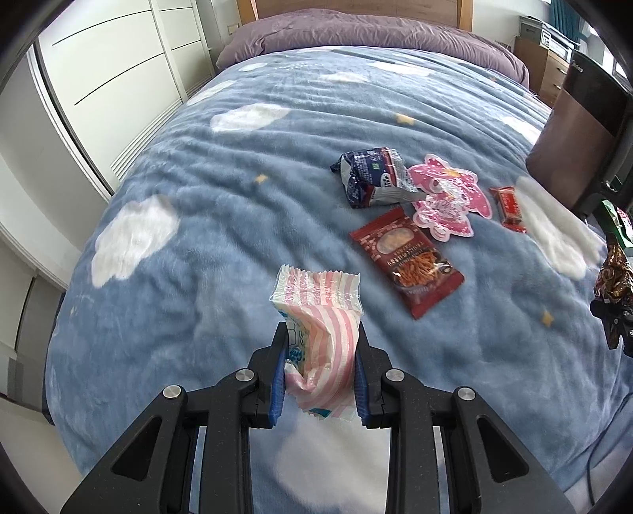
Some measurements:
**From the camera's viewpoint, is the blue cloud blanket at (x=198, y=197) closer in than pixel (x=520, y=347)?**
Nope.

**From the camera's viewpoint, is pixel (x=336, y=125) closer in than pixel (x=444, y=199)?**
Nope.

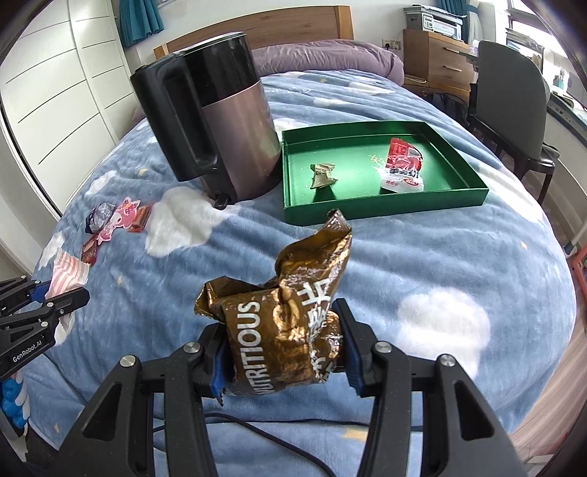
**From the camera's viewpoint, is the red-and-white packet at (x=402, y=164) closer in than the green tray at (x=294, y=212)?**
Nope.

**From the camera's viewpoint, is pixel (x=404, y=312) closer in than pixel (x=380, y=107)?**
Yep.

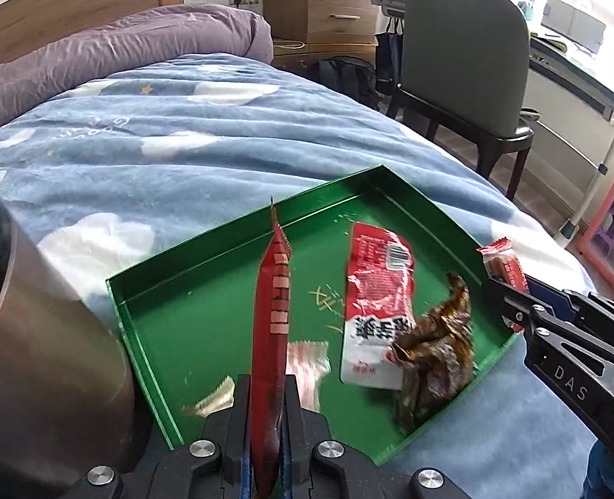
**From the camera's viewpoint, is pixel (x=152, y=36) closer in than pixel (x=44, y=373)?**
Nope.

**From the camera's viewpoint, is pixel (x=421, y=381) closer in than pixel (x=483, y=316)?**
Yep.

